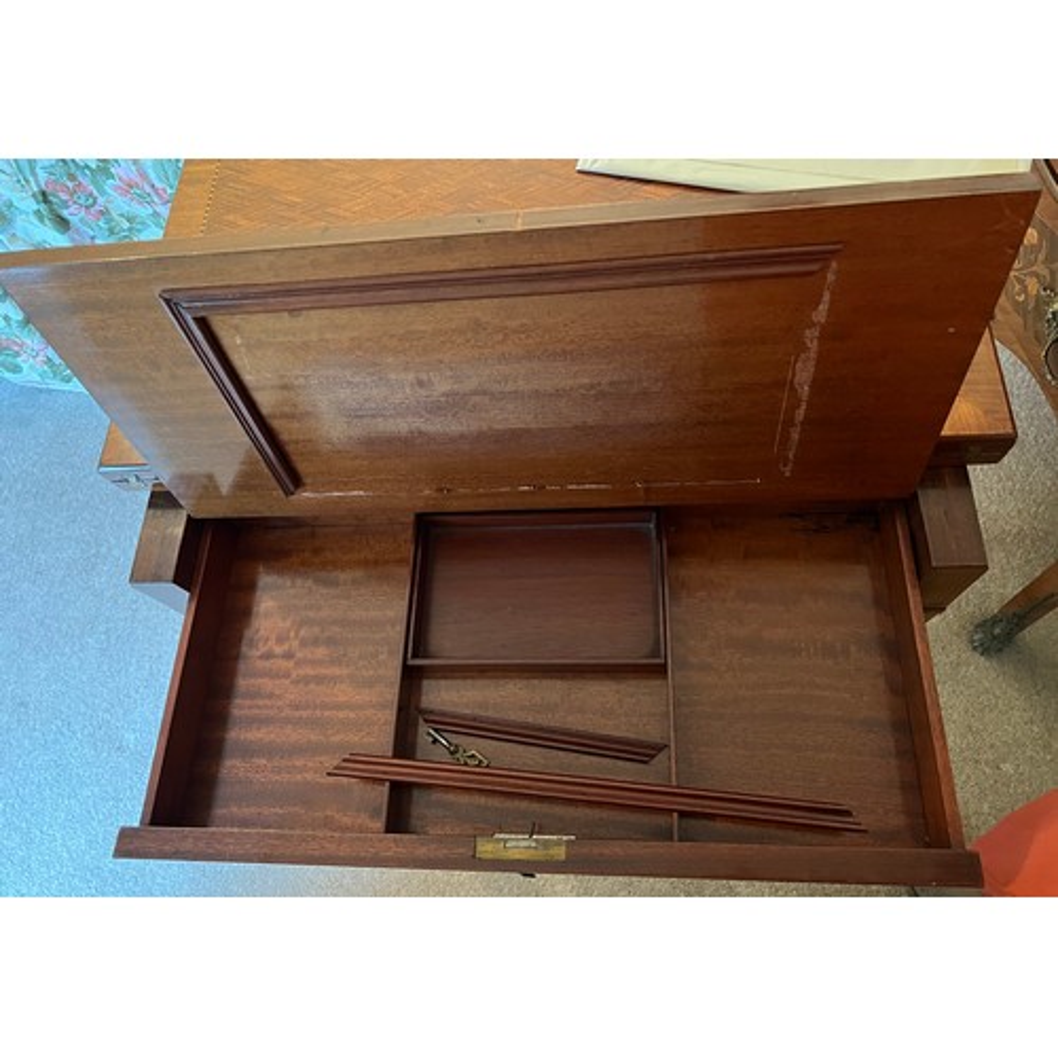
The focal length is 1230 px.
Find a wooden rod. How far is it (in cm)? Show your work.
Location: (604, 792)
Opposite edges: (329, 771), (862, 826)
Size in pixels = sqrt((862 - 329)**2 + (826 - 771)**2) = 536 px
Physical size ~ 50.0 cm
Distance = focal length * physical size / size in pixels = 1230 * 50.0 / 536 = 114.7 cm
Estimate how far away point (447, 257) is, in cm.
94.0
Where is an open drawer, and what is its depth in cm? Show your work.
Location: (669, 682)
Opposite edges: (174, 695), (936, 701)
Size in pixels = sqrt((936 - 174)**2 + (701 - 695)**2) = 762 px
Physical size ~ 76.8 cm
Distance = focal length * physical size / size in pixels = 1230 * 76.8 / 762 = 124.0 cm
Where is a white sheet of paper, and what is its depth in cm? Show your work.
Location: (798, 172)
Opposite edges: (578, 168), (1031, 163)
Size in pixels = sqrt((1031 - 578)**2 + (168 - 163)**2) = 453 px
Physical size ~ 39.4 cm
Distance = focal length * physical size / size in pixels = 1230 * 39.4 / 453 = 107.0 cm
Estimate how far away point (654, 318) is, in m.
0.995
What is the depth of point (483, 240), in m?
0.924
